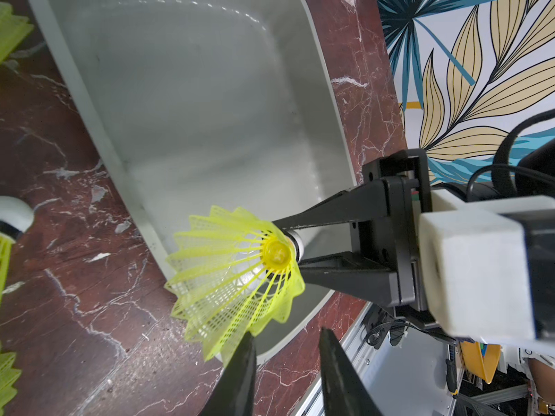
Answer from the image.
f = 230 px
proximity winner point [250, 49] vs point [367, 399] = point [367, 399]
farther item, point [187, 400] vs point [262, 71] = point [262, 71]
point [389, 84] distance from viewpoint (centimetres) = 54
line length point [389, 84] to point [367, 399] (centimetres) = 62
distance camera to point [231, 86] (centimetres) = 28
